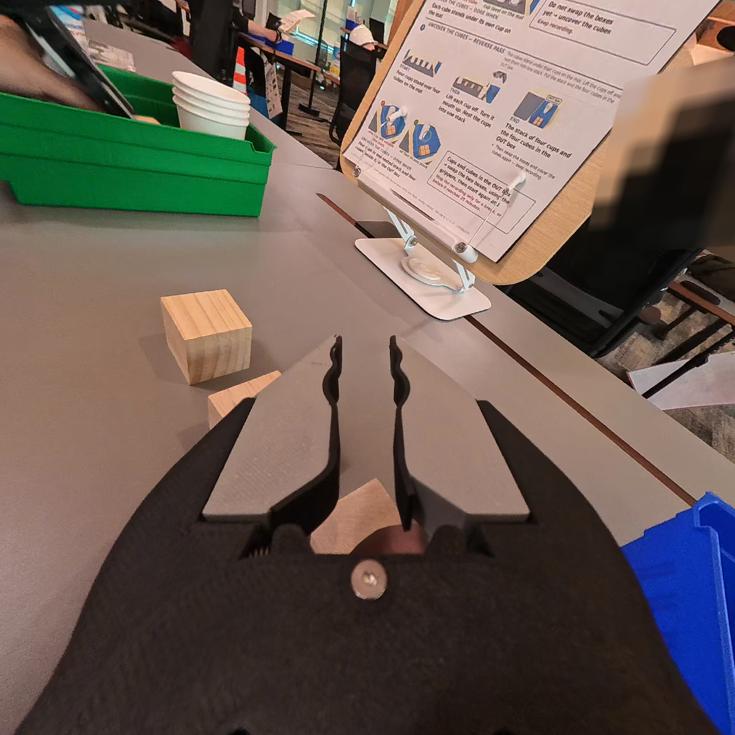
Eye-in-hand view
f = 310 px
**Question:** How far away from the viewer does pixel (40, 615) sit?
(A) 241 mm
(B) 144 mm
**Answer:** B

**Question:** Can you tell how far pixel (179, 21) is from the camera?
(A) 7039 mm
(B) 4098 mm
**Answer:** B

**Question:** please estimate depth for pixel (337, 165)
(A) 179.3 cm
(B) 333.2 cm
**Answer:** B

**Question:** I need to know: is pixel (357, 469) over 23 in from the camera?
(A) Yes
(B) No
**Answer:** B

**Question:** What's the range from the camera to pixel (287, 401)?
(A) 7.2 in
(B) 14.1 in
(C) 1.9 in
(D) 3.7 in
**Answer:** D

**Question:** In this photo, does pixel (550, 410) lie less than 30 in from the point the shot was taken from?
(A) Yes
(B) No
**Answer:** A

